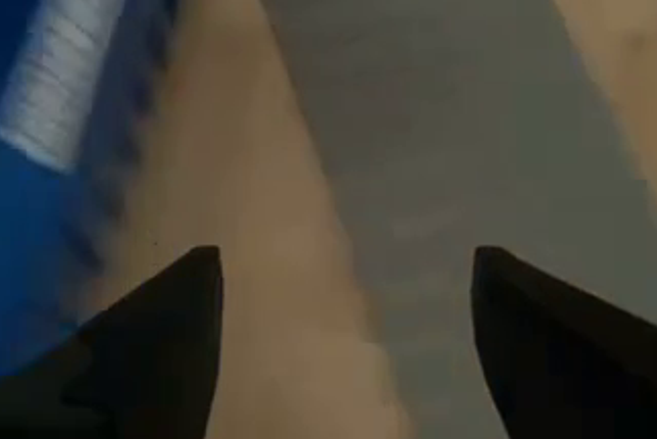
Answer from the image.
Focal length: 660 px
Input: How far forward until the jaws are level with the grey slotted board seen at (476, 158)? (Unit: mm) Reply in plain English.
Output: Measured along the approach axis, the fingertips are short of the grey slotted board seen at (476, 158) by 288 mm.
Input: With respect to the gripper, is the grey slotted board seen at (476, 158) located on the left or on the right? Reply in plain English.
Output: Aligning the TCP with the grey slotted board seen at (476, 158) requires a shift to the right.
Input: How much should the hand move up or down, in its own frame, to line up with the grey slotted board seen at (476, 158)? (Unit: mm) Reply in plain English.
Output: The up/down move of the end effector in its own frame that lines it up with the grey slotted board seen at (476, 158) is 82 mm down.
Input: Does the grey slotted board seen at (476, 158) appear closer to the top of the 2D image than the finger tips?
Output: Yes.
